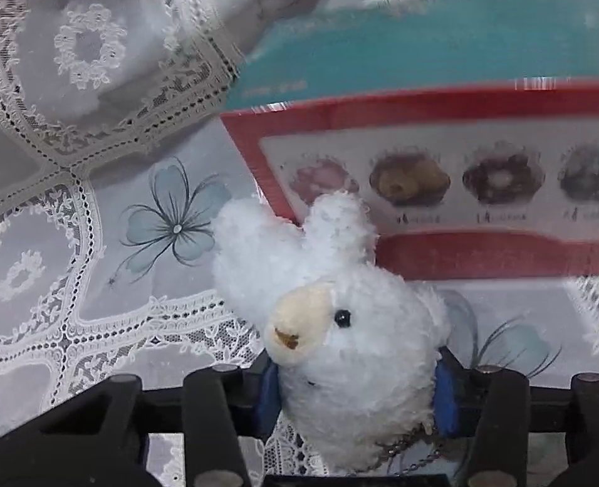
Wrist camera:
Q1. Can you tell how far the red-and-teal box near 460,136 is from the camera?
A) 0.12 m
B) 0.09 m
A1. A

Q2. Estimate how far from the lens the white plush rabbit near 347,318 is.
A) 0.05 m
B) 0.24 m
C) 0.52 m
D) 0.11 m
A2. D

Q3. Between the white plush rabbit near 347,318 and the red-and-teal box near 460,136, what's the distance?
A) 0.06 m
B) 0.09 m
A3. A

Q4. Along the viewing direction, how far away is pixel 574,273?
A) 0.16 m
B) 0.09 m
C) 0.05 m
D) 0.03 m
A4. A

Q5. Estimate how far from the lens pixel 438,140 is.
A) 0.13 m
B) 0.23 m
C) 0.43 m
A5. A

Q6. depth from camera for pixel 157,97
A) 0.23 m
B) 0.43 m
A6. A

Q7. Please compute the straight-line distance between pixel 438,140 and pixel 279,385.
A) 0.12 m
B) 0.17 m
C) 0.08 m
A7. C

